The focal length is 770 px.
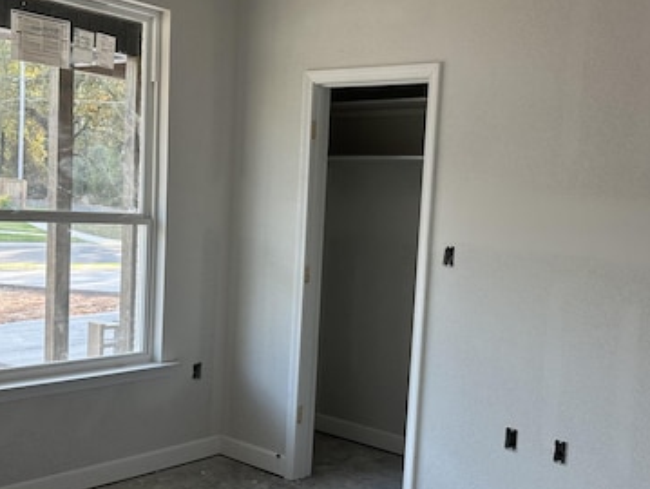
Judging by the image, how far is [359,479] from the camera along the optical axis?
169 inches

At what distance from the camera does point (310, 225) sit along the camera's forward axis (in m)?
4.18

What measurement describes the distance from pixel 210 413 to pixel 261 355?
51cm

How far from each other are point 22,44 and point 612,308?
2.93m

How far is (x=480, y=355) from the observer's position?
3.45m

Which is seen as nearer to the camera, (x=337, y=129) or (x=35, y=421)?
(x=35, y=421)

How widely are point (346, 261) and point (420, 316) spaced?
4.78ft

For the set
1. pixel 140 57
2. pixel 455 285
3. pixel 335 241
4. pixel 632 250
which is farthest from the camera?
pixel 335 241

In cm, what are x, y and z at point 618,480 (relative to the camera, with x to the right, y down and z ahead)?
(120, 97, 301)

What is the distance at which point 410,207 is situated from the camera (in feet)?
15.4

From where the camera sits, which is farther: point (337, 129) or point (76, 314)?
point (337, 129)

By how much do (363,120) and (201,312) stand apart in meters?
1.64

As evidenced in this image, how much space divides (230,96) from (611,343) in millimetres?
2595

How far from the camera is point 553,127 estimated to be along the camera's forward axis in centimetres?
320

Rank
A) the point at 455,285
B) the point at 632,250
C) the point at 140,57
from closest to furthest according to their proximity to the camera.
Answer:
the point at 632,250, the point at 455,285, the point at 140,57

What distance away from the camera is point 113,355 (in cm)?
424

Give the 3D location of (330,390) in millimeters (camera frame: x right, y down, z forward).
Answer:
(42, 985, 5172)

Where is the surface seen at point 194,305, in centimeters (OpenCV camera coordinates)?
(-74, 35, 447)

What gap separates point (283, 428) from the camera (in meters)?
4.31

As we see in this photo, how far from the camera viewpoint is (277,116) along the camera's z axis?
14.2 ft

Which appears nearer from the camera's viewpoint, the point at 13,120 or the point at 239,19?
the point at 13,120

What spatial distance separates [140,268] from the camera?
4.31m

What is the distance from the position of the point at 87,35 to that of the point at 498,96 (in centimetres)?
210
